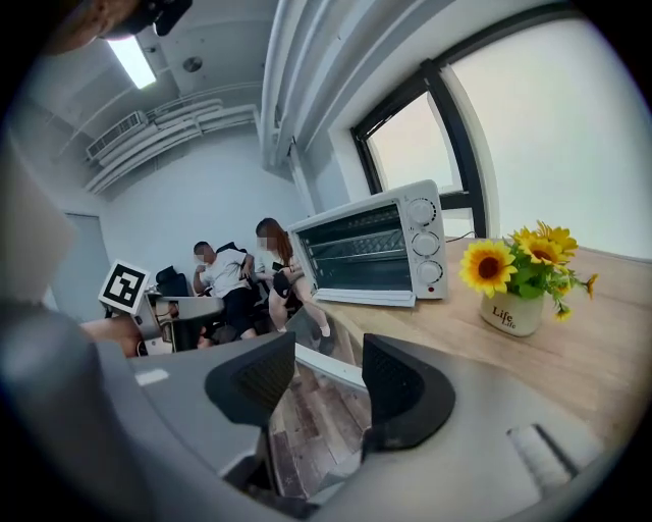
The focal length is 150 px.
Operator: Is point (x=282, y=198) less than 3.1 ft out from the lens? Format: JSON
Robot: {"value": false}
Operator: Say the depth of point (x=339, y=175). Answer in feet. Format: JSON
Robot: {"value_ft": 4.4}
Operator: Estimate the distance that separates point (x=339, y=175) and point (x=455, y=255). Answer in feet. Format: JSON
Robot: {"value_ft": 4.0}
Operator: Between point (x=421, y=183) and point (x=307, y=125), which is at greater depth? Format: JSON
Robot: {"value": "point (x=307, y=125)"}
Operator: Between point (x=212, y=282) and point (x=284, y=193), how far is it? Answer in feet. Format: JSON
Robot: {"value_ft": 5.1}
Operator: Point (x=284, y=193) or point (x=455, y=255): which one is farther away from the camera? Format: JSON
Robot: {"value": "point (x=284, y=193)"}
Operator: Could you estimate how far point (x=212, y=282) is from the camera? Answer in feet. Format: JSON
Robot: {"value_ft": 5.1}
